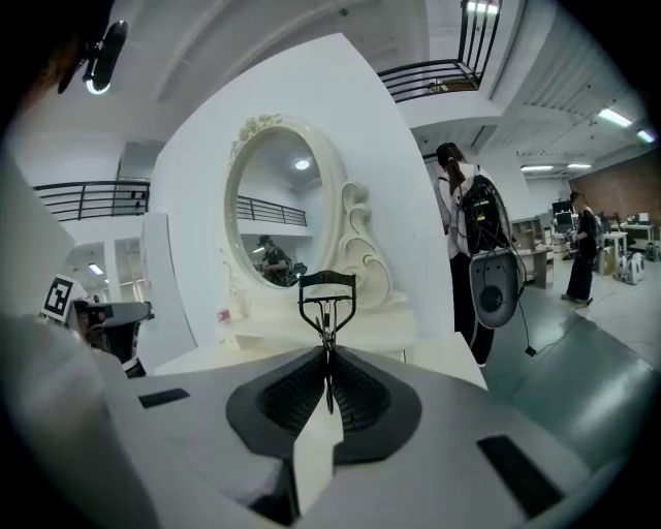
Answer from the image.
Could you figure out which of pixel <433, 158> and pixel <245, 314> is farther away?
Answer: pixel <433, 158>
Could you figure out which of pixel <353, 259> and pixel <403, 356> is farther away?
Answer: pixel <353, 259>
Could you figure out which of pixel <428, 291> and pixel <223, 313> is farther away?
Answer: pixel <223, 313>
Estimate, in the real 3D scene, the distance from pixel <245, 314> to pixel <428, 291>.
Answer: roughly 67.9 centimeters
